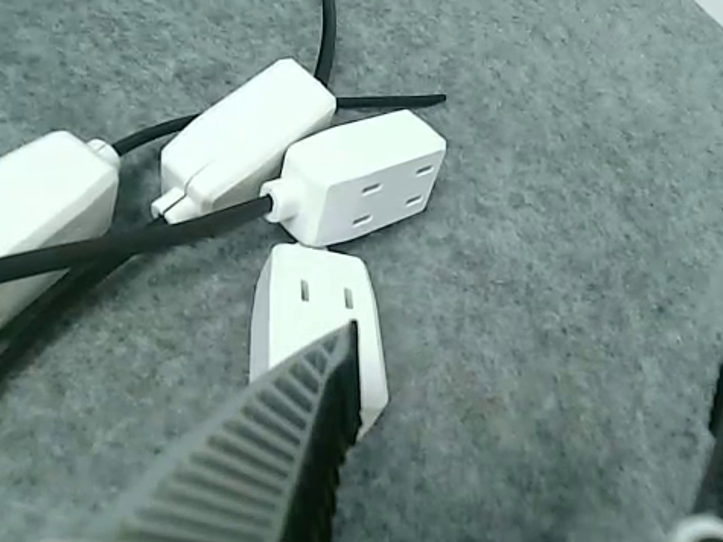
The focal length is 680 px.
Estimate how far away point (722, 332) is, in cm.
27.2
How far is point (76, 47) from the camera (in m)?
0.200
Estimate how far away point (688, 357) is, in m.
0.256
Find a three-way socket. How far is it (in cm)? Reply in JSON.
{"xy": [361, 174], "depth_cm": 18.3}
